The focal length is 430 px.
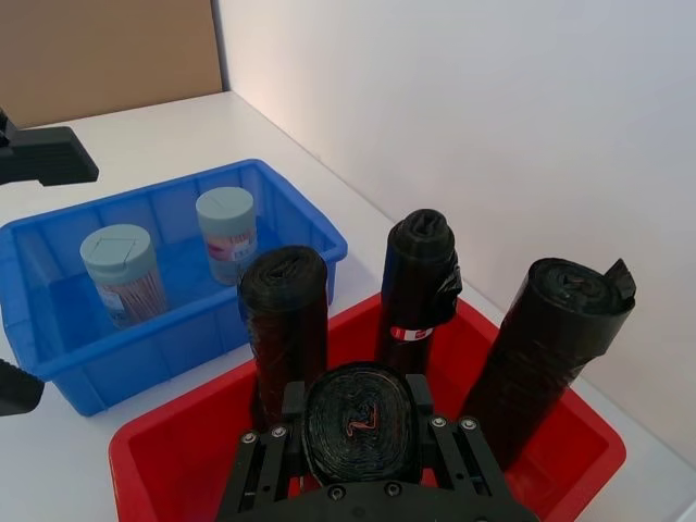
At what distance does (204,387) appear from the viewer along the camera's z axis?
0.847 ft

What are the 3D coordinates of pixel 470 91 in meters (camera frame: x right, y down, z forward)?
(0.103, -0.141, 0.354)

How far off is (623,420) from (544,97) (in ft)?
0.852

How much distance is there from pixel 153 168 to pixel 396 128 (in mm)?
330

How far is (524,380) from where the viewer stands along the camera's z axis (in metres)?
0.232

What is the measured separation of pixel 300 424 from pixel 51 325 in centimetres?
29.4

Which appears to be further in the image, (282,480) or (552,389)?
(552,389)

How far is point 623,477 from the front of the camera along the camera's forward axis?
0.304 meters

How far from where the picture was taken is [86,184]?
0.528 m

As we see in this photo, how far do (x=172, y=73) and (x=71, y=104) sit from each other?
0.158 m

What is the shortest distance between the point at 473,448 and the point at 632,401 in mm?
279

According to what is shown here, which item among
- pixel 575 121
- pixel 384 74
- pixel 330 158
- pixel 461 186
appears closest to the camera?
pixel 575 121

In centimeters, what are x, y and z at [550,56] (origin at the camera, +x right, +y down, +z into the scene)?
(13.9, -14.0, 28.8)

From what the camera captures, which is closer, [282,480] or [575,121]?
[282,480]

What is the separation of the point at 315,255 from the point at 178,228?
0.933 ft

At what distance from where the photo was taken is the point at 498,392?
0.824ft

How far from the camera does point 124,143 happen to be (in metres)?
0.608

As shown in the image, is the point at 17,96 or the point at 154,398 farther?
the point at 17,96

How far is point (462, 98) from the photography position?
14.26 inches

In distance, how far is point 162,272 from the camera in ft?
1.384

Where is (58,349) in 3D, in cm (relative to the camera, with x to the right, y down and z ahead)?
(-21.9, 6.7, 32.3)

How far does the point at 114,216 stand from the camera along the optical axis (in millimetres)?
397

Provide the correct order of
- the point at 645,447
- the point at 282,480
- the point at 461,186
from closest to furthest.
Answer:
the point at 282,480
the point at 645,447
the point at 461,186
